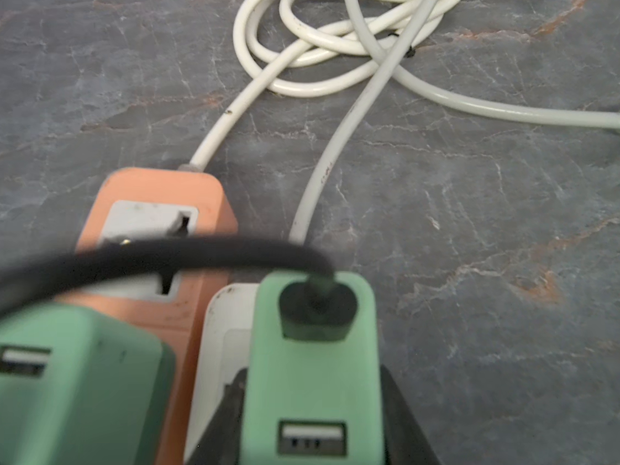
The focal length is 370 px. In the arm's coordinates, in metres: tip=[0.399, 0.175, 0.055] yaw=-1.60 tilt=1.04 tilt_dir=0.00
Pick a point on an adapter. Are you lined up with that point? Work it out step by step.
Adapter: at (310, 411)
Spot straight below the gripper: (309, 393)
Offset right in the picture: about 0.002 m
Offset up in the picture: about -0.005 m
Picture right, in the arm's axes = (cos(yaw), sin(yaw)) = (cos(-1.60), sin(-1.60)) = (-0.029, -1.000)
Picture up, in the arm's axes = (-sin(yaw), cos(yaw)) = (1.000, -0.029)
Move = offset right * picture right + offset up * picture up = 0.002 * (-0.029, -1.000) + (-0.005) * (1.000, -0.029) = (-0.005, -0.002) m
Target = tip + move = (0.399, 0.175) + (-0.005, -0.002) = (0.394, 0.173) m
Distance to move = sqrt((-0.005)^2 + (-0.002)^2) = 0.005 m
Lined up (within 0.02 m)? 0.005 < 0.02, so yes
